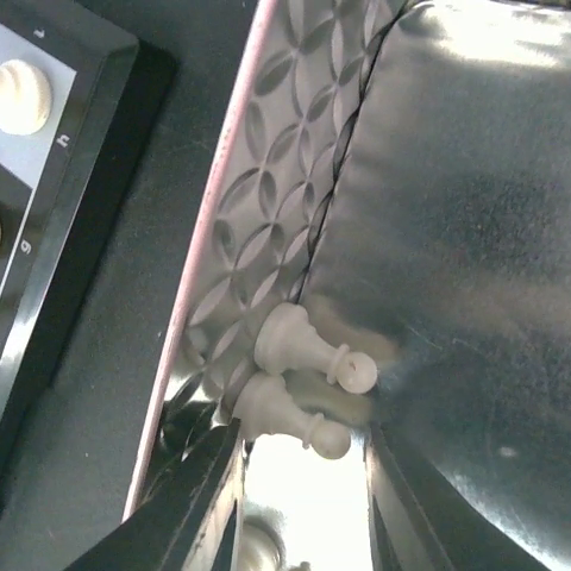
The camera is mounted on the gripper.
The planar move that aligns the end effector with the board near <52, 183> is 65 mm to the left and 43 mm up.
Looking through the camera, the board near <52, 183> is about 120 mm away.
